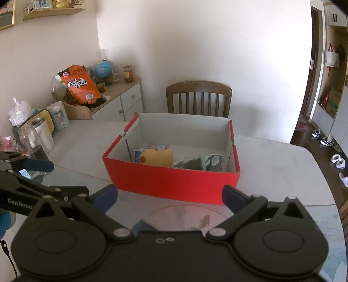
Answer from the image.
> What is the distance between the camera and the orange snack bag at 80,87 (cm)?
around 67.3 centimetres
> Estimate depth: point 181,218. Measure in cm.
around 31.9 centimetres
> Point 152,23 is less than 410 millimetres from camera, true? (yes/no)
no
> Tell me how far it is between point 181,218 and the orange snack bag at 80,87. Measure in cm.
around 74.1 centimetres
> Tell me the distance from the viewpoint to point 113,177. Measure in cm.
around 35.7 centimetres
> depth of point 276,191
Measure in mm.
around 345 millimetres
